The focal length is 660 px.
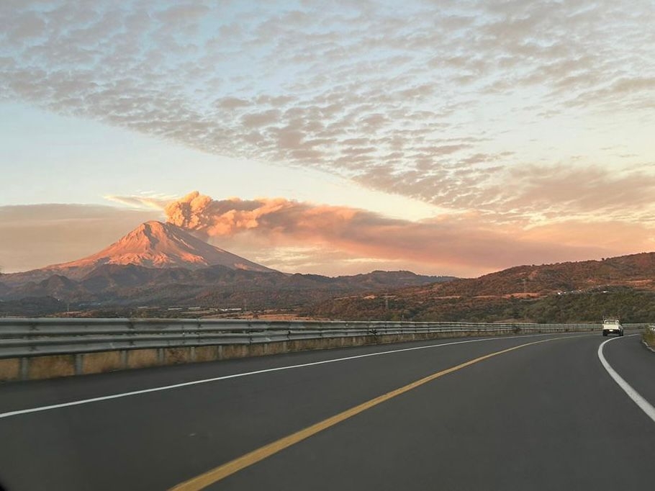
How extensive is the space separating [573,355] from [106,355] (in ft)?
57.1

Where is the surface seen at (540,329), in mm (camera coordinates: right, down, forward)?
(24422, 9596, 76000)

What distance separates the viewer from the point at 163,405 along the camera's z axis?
948 centimetres

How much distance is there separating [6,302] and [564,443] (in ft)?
76.4

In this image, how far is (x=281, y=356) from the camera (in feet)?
67.9

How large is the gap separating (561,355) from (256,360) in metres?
12.3

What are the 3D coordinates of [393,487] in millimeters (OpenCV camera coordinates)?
(547, 2011, 5516)

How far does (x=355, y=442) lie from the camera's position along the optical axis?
23.9 feet

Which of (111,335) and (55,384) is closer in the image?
(55,384)

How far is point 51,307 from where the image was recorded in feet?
102

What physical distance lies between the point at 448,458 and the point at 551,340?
3888cm

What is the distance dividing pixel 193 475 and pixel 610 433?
524cm

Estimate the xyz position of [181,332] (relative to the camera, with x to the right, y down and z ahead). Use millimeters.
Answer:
(-3895, 2318, 17750)

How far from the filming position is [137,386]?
11.7 meters

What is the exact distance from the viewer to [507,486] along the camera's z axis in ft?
18.5

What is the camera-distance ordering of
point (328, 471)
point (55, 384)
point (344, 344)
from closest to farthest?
1. point (328, 471)
2. point (55, 384)
3. point (344, 344)

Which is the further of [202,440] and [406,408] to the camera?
[406,408]

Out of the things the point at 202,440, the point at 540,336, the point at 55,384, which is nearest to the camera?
the point at 202,440

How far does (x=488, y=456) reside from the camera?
6715 millimetres

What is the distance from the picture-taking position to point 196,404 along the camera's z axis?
963 cm

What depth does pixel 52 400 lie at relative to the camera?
9742 mm

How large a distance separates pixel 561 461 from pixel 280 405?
4371 mm

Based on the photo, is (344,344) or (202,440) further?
(344,344)
